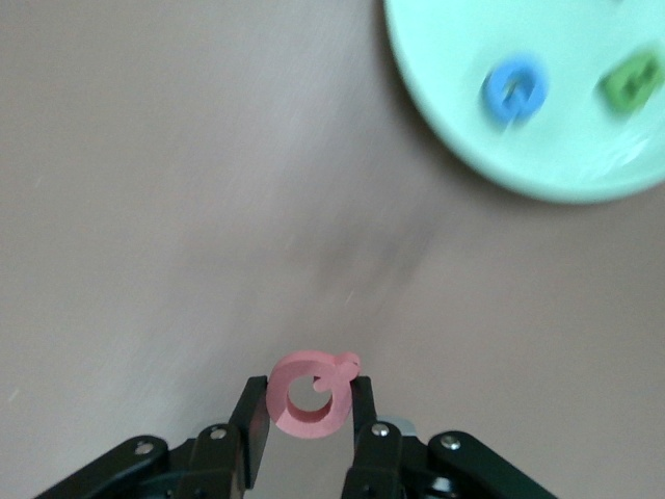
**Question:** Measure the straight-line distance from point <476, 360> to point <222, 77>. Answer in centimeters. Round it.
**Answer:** The estimated distance from point <222, 77> to point <476, 360> is 21 centimeters.

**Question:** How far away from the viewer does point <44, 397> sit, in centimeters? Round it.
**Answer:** The range from the camera to point <44, 397> is 22 centimeters.

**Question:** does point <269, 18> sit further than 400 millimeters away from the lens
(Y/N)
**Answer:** N

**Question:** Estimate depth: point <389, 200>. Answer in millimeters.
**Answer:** Point <389, 200> lies at roughly 220 millimeters from the camera.

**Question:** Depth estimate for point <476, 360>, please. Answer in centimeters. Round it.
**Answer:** Point <476, 360> lies at roughly 24 centimeters from the camera.

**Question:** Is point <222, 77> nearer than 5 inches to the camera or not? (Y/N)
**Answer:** N

